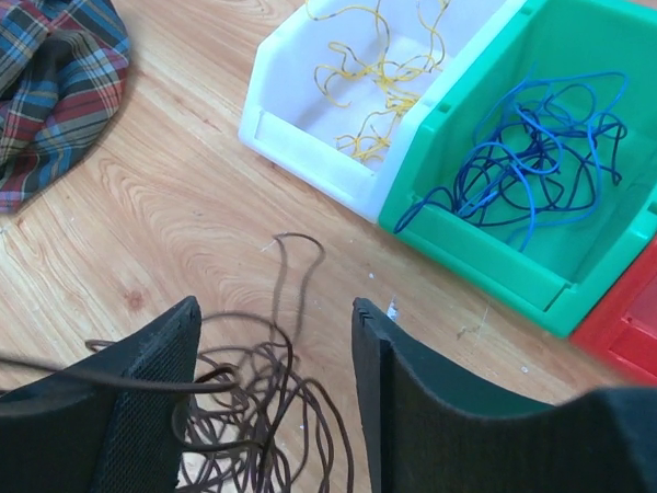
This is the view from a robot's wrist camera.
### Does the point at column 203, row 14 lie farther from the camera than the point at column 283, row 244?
Yes

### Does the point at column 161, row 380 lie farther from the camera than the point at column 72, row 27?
No

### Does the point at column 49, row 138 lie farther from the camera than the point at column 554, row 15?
Yes

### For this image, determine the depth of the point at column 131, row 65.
42.2 cm

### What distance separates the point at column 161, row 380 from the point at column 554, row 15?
32.0 cm

